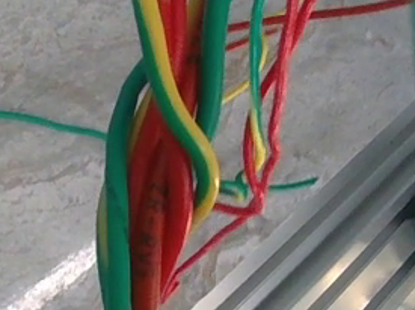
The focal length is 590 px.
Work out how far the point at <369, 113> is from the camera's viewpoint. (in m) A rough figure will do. 0.37 meters.
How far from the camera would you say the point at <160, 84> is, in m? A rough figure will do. 0.07 meters.
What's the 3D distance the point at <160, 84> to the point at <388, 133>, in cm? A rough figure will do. 33 centimeters.
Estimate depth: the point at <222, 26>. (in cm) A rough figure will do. 7 centimeters.
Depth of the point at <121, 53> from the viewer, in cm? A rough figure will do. 27 centimeters.
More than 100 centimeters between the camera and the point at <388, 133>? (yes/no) No.
